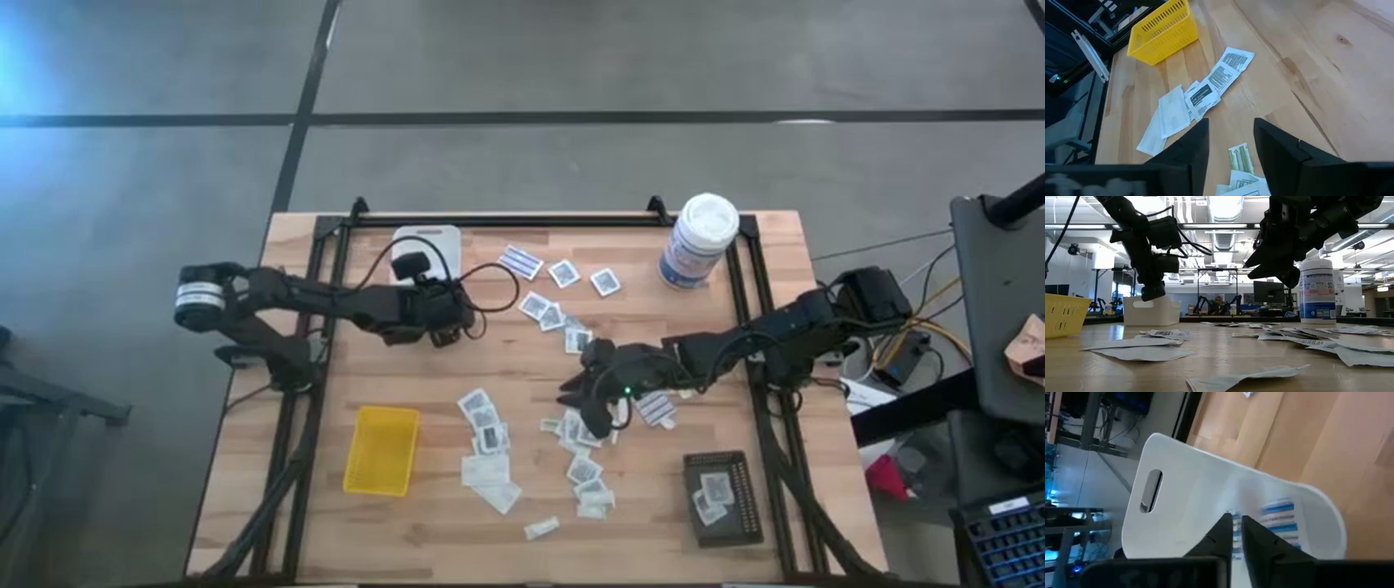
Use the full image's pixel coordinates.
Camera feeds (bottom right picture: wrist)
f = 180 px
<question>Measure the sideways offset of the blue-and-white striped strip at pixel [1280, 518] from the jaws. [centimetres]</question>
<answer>Seen from the wrist camera, the blue-and-white striped strip at pixel [1280, 518] is offset from the fingertips by 4.5cm to the right.</answer>
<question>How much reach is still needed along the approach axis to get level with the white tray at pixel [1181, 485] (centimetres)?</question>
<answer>Along where the gripper points, the separation between its tips and the white tray at pixel [1181, 485] is 11.8cm.</answer>
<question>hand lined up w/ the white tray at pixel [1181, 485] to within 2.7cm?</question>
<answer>no</answer>
